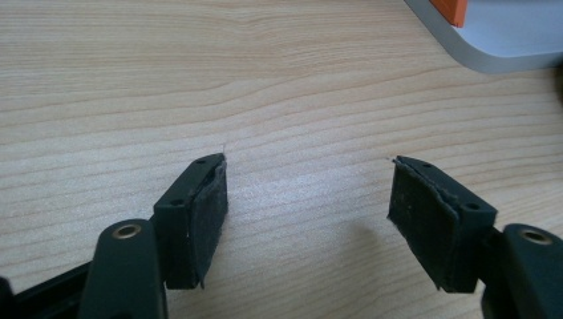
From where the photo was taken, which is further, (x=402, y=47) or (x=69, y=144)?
(x=402, y=47)

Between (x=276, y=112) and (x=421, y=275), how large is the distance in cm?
8.9

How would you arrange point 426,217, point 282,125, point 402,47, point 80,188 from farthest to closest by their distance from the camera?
point 402,47, point 282,125, point 80,188, point 426,217

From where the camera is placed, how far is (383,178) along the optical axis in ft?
0.406

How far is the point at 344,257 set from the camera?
10.4 centimetres

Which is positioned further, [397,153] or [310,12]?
[310,12]

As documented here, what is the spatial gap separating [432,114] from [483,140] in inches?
1.10

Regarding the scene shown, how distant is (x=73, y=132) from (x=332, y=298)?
11.7 centimetres

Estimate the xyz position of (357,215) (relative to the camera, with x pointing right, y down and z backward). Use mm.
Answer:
(31, 22, -113)

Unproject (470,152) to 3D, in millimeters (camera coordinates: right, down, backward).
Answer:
(93, -3, -139)

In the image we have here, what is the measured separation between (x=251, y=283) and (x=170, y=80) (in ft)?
0.322

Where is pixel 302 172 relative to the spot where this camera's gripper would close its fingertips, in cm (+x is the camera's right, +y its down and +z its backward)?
(-0.2, -0.1, -0.8)

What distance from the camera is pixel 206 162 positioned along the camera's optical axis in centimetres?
8.6

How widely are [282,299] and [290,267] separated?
10 millimetres

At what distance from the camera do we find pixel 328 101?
14.3 centimetres

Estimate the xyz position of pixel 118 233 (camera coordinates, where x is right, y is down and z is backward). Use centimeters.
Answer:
(-3.5, 1.6, -6.2)

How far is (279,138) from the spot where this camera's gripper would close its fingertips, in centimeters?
2.4

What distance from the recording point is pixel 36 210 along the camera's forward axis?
0.097m

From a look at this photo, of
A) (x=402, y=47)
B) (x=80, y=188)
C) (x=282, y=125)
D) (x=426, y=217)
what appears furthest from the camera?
(x=402, y=47)

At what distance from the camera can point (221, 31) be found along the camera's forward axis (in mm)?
160

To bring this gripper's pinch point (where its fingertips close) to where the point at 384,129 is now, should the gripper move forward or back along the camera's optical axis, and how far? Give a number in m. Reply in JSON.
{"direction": "forward", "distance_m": 0.027}

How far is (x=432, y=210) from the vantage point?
0.074 meters

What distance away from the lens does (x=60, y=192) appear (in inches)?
4.00

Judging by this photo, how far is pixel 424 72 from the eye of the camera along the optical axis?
167 mm

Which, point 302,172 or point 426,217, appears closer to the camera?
point 426,217

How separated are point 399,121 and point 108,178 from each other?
0.131 metres

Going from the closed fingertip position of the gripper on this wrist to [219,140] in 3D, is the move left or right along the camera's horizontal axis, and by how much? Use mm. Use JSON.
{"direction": "left", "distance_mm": 36}
